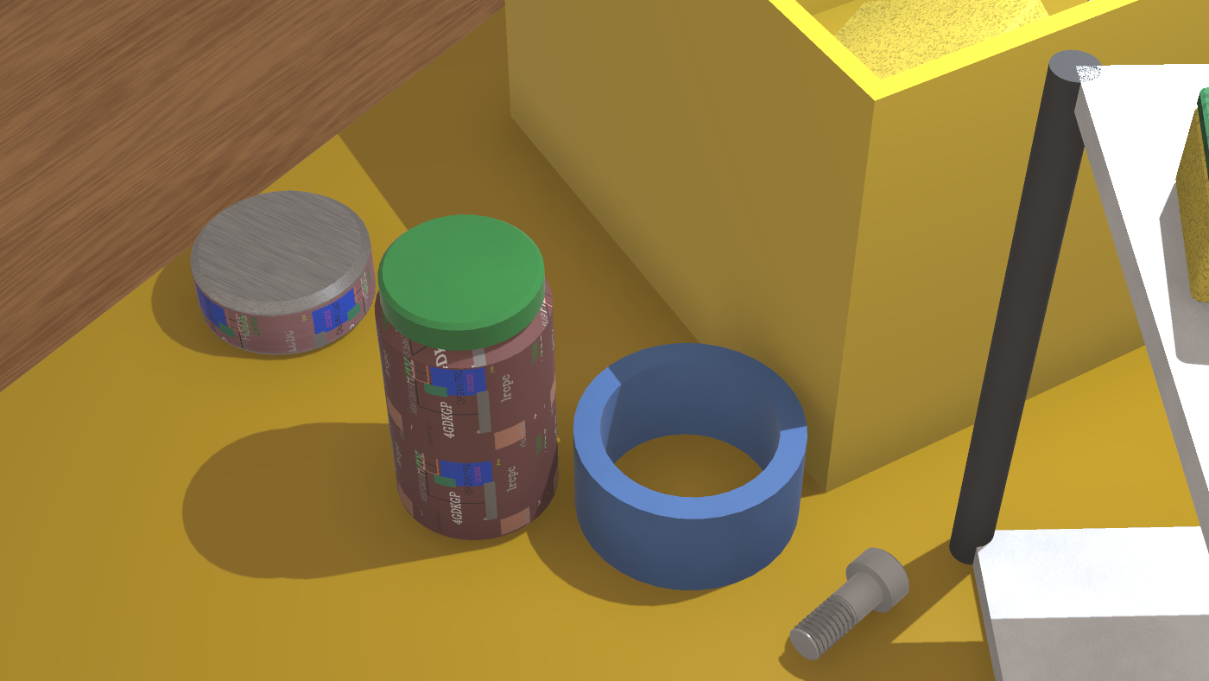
If I'm looking through this camera, how far away is point x=289, y=313 in centimeters? Tell me briefly.
Answer:
The camera is 86.7 cm from point x=289, y=313.
Point x=231, y=196 or the bolt @ x=852, y=601, farther from camera? Tell me briefly.
Answer:
Probably point x=231, y=196.
How far do you reckon the bolt @ x=852, y=601 is from the can @ x=283, y=272 in centimeters? Tell me briefly.
Answer:
Best guess: 30.7 cm.
